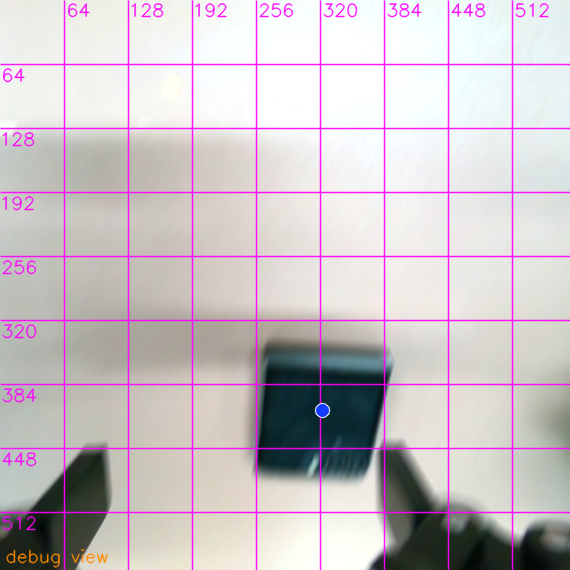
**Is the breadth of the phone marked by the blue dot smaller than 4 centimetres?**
no

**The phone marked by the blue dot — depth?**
26.3 centimetres

